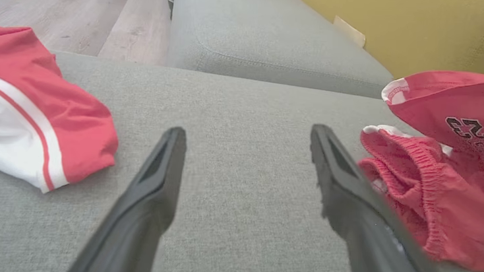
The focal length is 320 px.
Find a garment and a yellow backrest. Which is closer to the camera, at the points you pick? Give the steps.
Garment: pixel (473, 191), depth ≈ 26.0 cm
Yellow backrest: pixel (452, 10), depth ≈ 77.0 cm
Comparison: 26.0 < 77.0
Closer to the camera: garment
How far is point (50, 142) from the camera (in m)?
0.245
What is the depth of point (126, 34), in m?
1.502
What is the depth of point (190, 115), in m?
0.348
